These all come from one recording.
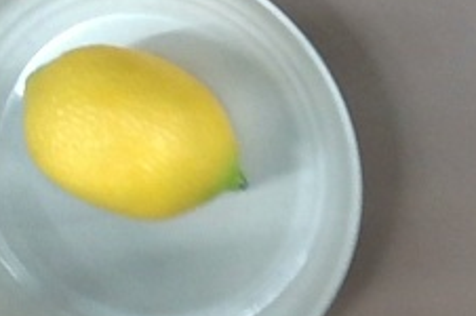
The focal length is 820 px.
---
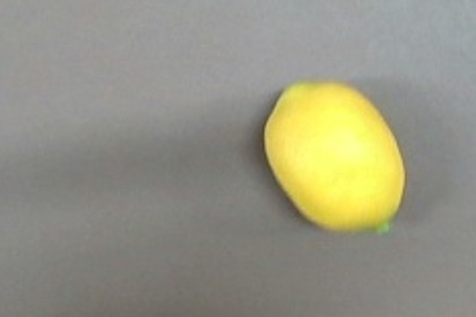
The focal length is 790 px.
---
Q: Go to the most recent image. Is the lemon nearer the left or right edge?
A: right
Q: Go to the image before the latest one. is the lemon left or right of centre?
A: left
